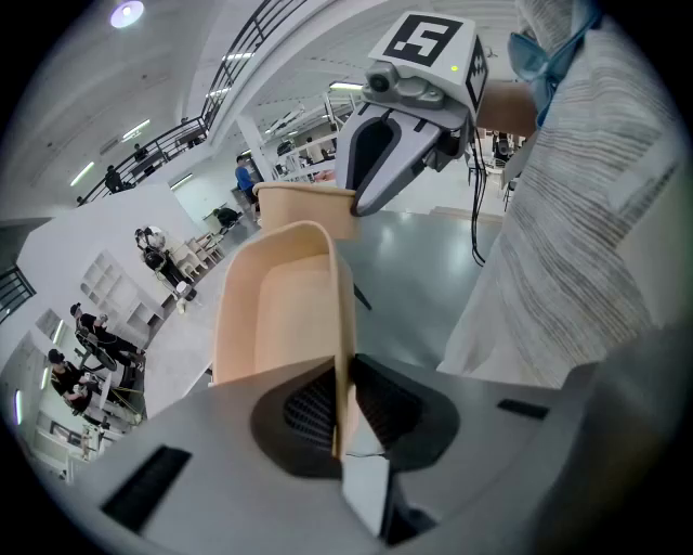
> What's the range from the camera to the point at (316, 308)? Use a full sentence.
From where the picture was taken, the point at (316, 308) is about 0.143 m away.
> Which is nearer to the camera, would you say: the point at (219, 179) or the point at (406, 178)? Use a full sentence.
Of the point at (219, 179) and the point at (406, 178), the camera is closer to the point at (406, 178).
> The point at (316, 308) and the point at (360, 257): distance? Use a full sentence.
In the real scene, the point at (316, 308) and the point at (360, 257) are separated by 1.645 m, point to point.
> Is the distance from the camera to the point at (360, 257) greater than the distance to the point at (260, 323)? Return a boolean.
true
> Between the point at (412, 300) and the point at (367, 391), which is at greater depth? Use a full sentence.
Of the point at (412, 300) and the point at (367, 391), the one farther from the camera is the point at (412, 300).
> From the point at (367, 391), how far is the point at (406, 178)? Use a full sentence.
Measured point to point, the point at (367, 391) and the point at (406, 178) are 0.179 m apart.
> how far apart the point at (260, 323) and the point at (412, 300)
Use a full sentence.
The real-world distance between the point at (260, 323) and the point at (412, 300) is approximately 1.235 m.
